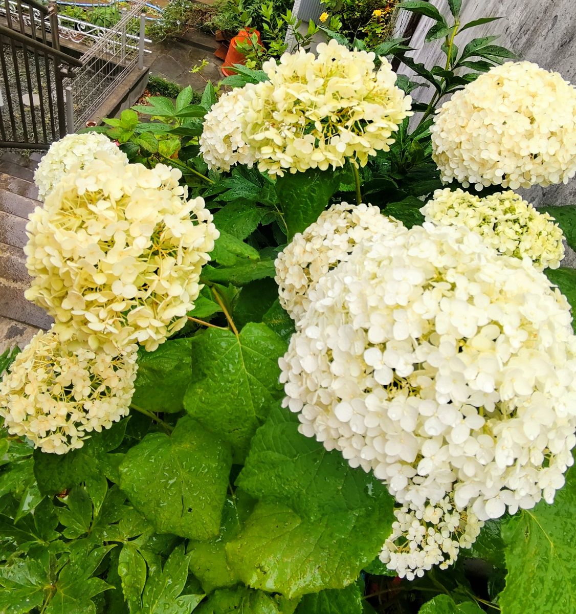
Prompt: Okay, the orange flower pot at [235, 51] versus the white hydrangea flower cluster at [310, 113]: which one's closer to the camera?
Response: The closer one is the white hydrangea flower cluster.

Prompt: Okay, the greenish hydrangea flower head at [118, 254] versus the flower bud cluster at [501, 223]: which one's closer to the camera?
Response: The closer one is the greenish hydrangea flower head.

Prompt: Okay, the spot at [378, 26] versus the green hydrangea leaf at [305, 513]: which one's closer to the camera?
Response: The closer one is the green hydrangea leaf at [305, 513].

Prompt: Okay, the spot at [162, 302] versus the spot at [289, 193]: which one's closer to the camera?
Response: The closer one is the spot at [162, 302].

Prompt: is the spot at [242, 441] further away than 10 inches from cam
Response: Yes.

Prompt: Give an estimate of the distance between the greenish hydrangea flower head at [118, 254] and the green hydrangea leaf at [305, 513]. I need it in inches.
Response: My estimate is 9.8 inches.

